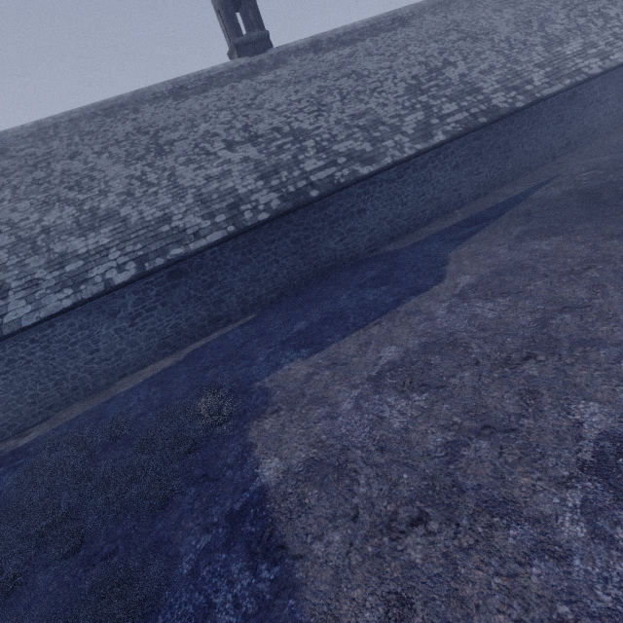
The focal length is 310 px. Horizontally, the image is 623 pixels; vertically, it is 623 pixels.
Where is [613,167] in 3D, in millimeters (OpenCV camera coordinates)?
(11068, -5258, 11406)

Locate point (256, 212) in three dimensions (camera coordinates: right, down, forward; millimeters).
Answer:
(-1876, -3370, 10625)

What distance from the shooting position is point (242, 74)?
14359 mm

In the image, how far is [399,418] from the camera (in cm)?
514

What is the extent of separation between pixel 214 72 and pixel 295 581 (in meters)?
18.0

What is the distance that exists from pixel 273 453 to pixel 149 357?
7.12 m

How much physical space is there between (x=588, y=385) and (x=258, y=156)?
11.7 m

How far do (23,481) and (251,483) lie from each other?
562cm

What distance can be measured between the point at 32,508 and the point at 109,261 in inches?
264

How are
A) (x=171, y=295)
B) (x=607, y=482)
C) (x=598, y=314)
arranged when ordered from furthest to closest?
(x=171, y=295) → (x=598, y=314) → (x=607, y=482)

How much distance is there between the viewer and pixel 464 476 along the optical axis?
4.00m

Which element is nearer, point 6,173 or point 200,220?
point 200,220

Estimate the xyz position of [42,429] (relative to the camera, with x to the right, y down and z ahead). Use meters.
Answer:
(-8.06, 3.54, 9.33)

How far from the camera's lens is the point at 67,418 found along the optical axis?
9414mm

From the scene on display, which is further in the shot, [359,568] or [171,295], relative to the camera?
[171,295]

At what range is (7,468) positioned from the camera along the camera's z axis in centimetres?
811

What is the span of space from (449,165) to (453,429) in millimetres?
11769

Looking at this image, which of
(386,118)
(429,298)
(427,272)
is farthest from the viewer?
(386,118)

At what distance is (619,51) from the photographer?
582 inches

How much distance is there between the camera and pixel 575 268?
22.9 feet

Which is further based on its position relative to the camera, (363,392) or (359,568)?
(363,392)

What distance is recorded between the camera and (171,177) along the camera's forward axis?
37.0 feet

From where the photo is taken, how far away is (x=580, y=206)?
958cm
